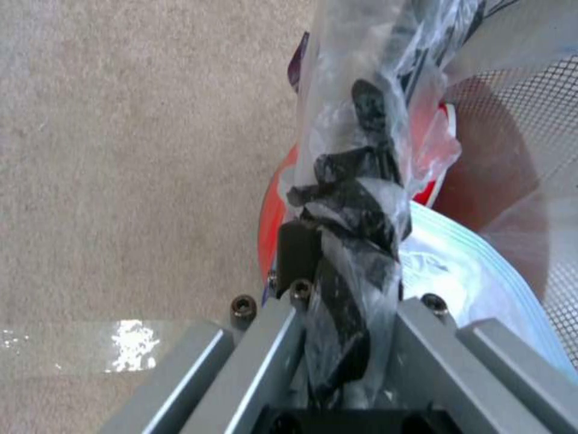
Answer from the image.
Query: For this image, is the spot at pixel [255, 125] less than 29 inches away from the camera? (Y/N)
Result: Y.
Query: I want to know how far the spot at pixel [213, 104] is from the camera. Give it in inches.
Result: The depth is 15.5 inches.
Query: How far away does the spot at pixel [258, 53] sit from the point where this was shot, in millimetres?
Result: About 422 millimetres from the camera.
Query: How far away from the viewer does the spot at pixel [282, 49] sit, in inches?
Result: Maybe 17.1 inches.
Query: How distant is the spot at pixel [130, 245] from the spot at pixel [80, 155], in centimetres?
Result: Roughly 9.8 centimetres.
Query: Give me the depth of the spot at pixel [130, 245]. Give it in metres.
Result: Somewhere near 0.346 metres.
